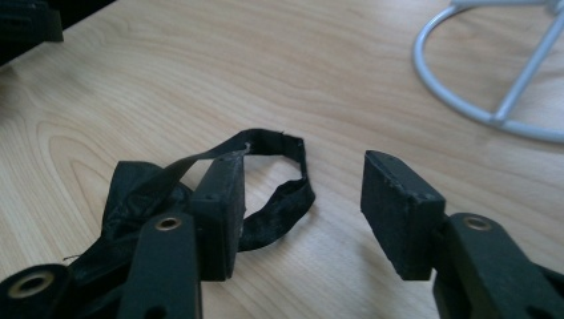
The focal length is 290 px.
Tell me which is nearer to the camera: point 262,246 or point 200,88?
point 262,246

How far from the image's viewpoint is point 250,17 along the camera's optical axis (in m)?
0.26

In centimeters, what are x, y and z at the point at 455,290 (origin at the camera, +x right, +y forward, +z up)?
(3.8, 6.3, -2.9)

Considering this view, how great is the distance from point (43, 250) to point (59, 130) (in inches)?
3.96

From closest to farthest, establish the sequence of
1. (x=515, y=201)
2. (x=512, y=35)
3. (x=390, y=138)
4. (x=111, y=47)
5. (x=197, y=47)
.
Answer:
(x=515, y=201) < (x=390, y=138) < (x=512, y=35) < (x=197, y=47) < (x=111, y=47)

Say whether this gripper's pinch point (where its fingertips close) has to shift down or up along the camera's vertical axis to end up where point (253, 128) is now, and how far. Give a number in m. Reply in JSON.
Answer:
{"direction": "up", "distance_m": 0.023}

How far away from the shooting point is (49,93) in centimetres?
24.7

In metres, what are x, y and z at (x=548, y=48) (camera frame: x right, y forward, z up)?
(0.128, 0.138, 0.053)

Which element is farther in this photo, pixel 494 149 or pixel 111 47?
pixel 111 47

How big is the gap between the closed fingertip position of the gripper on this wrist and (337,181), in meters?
0.04

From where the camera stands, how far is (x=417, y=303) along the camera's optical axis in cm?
10.4

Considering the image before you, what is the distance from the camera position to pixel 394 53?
191 millimetres

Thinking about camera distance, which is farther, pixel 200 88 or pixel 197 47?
pixel 197 47

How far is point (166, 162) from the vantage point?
171 mm

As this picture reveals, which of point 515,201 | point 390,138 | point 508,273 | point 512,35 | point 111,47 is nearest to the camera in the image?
point 508,273

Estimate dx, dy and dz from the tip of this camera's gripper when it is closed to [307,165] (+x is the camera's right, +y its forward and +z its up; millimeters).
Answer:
(5, 38, 3)

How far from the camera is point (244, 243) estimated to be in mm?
124

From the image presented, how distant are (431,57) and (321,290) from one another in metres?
0.16

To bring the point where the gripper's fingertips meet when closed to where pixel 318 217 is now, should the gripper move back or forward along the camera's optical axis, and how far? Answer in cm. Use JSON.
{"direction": "forward", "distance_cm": 1.9}

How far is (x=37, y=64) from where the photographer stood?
0.943 feet

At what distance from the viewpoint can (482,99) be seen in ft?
0.51

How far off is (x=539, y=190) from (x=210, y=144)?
0.528ft

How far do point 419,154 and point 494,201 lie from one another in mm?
36

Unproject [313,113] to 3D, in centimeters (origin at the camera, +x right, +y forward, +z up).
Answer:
(1.9, 17.2, 2.7)

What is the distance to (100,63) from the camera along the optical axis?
0.861 ft

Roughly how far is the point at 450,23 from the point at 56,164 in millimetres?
283

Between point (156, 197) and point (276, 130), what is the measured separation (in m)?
0.07
